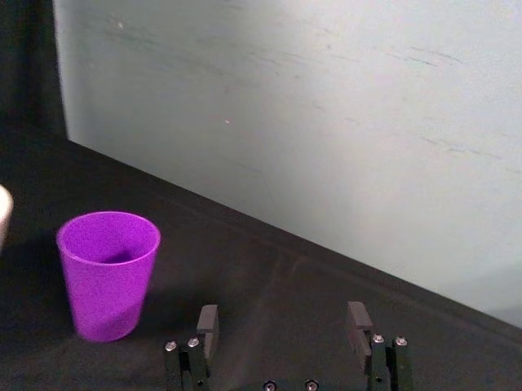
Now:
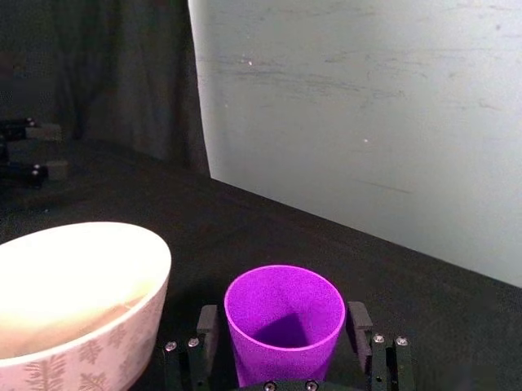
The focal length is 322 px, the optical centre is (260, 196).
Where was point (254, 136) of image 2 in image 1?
[120, 102]
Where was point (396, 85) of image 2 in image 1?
[255, 77]
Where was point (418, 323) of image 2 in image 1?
[238, 265]
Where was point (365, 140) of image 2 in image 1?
[227, 121]
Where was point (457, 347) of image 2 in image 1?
[261, 279]
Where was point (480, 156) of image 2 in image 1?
[311, 146]
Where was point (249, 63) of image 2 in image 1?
[119, 24]
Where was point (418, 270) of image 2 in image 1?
[246, 228]
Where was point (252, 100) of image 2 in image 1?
[121, 64]
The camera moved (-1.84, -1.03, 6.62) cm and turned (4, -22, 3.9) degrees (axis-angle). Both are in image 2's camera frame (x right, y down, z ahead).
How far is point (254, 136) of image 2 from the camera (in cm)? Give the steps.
Same point in image 1: (120, 102)
Lens distortion: small
With the camera's turn undone = (120, 102) rotated by (-4, 22, -3.9) degrees = (248, 138)
Shift in x = 248 − 254 = -6 px, too small to triangulate
Estimated depth ≈ 85.2 cm
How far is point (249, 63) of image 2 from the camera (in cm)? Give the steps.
Same point in image 1: (119, 24)
Lens distortion: small
With the camera's turn undone = (119, 24) rotated by (-4, 22, -3.9) degrees = (244, 70)
Shift in y = 70 − 63 = 7 px, too small to triangulate
Estimated depth ≈ 78.8 cm
